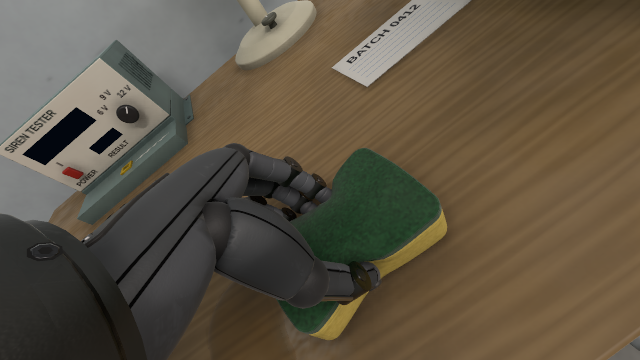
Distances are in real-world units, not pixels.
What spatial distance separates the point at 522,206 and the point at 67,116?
0.527m

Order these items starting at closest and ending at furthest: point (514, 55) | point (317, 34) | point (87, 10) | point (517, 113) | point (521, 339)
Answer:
point (521, 339) < point (517, 113) < point (514, 55) < point (317, 34) < point (87, 10)

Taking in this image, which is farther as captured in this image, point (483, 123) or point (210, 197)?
point (483, 123)

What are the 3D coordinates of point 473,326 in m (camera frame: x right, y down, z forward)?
(0.067, 0.064, 0.114)

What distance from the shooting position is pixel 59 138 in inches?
14.92

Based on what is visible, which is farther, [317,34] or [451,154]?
[317,34]

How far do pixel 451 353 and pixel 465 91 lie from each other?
166 millimetres

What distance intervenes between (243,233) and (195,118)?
435mm

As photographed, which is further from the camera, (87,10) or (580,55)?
(87,10)

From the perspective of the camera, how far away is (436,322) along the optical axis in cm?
12.2

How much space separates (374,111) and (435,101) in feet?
0.162

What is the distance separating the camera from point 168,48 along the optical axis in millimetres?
571

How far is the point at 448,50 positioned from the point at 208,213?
0.238m

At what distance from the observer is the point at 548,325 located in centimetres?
10.3

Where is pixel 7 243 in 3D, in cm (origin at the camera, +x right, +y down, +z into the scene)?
(-4.8, 1.0, 4.0)

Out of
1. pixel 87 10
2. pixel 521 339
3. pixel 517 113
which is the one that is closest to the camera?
pixel 521 339

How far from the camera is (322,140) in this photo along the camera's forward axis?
0.788 ft

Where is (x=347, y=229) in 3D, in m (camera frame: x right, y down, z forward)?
(0.014, 0.026, 0.136)

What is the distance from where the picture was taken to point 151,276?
0.055m

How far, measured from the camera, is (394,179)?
0.138 metres

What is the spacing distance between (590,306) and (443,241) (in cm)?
5.7

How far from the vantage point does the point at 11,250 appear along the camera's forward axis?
3.9 centimetres

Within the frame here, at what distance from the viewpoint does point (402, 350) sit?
122 mm
